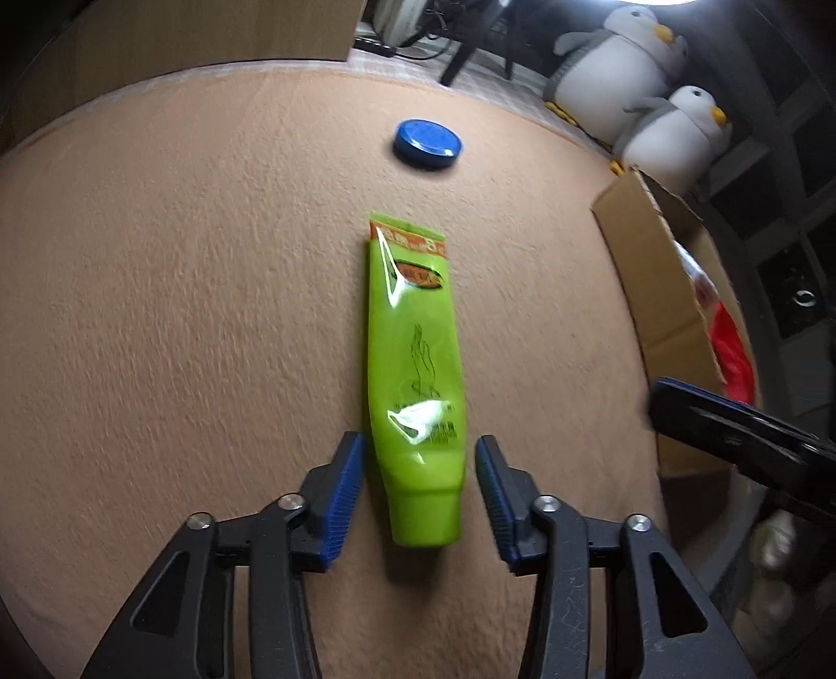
grip width for the bright green tube: 3.8 centimeters
Euclidean the box at (659,282)–the blue round tin at (427,142): 19.5 centimeters
sensor-to-box distance: 18.6 centimeters
the bright green tube camera depth: 12.2 centimeters
